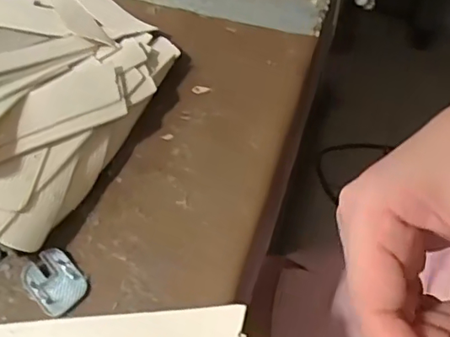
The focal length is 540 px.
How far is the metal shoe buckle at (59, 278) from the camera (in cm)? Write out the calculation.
Edges: (29, 261), (72, 309)
Real size ≈ 4.1 cm
Apparent size = √((72 − 29)² + (309 − 261)²) = 64 px
Depth = focal length × real size / apparent size = 540 × 4.1 / 64 = 34.6 cm
